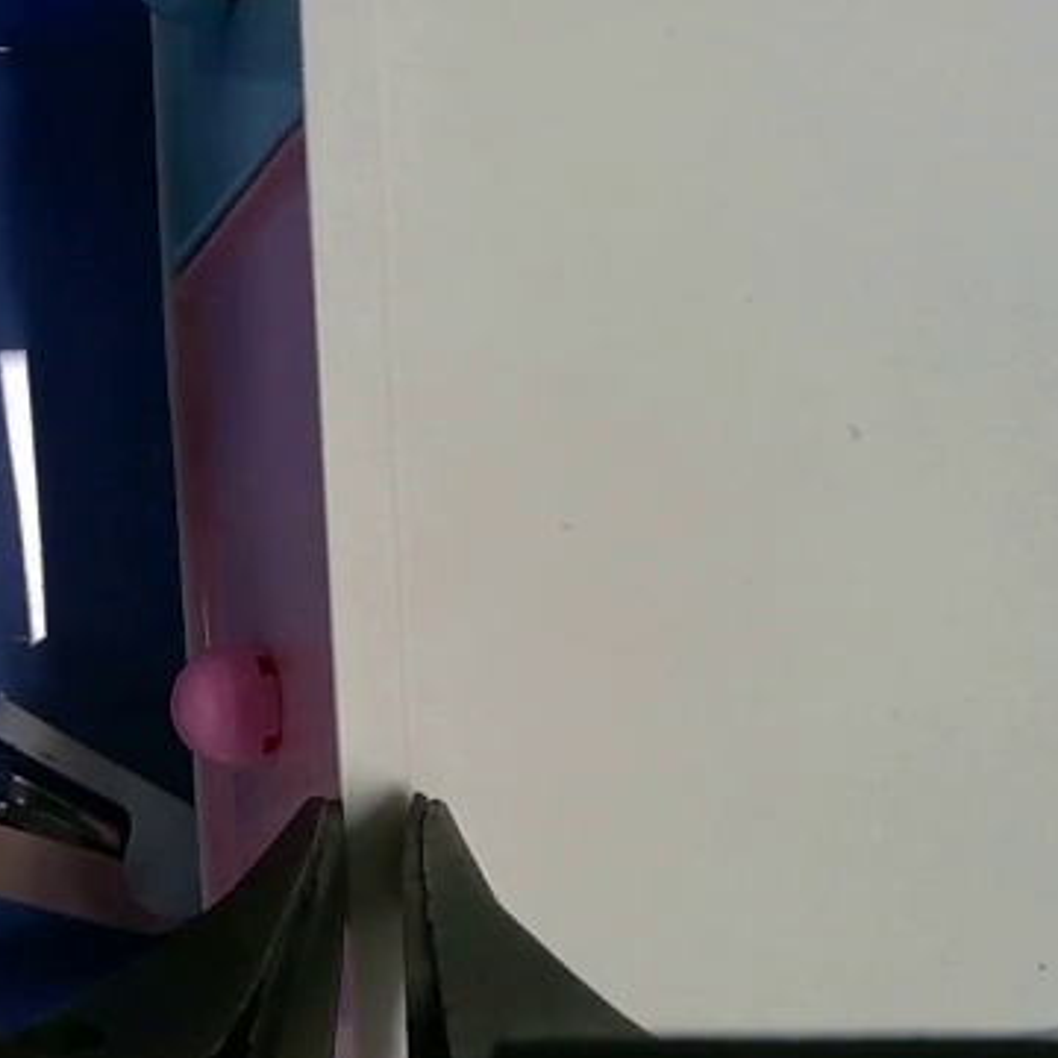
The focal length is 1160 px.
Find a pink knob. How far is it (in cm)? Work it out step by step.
Pixel: (224, 706)
Edge pixels: (226, 648), (226, 762)
Span in the image = 762 − 648 = 114 px
Physical span ≈ 1.7 cm
Distance = focal length × physical span ÷ span in the image = 1160 × 1.7 ÷ 114 = 17.3 cm
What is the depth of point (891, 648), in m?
0.198
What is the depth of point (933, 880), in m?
0.205
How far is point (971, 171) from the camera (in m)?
0.202
